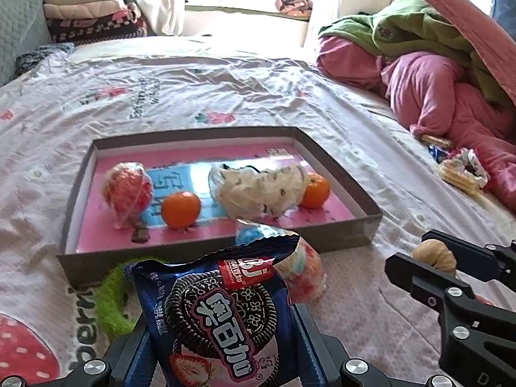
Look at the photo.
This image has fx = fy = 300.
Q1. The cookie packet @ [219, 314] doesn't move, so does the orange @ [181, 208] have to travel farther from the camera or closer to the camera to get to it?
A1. closer

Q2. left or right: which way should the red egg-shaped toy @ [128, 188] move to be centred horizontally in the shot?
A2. right

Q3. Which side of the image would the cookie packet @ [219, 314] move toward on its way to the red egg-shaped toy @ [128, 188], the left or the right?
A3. left

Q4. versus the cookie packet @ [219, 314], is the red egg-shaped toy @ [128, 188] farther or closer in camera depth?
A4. farther

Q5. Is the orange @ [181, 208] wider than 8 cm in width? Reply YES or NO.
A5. NO

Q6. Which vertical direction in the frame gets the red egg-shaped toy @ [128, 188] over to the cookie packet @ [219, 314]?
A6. down

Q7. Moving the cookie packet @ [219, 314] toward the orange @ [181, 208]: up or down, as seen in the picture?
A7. up

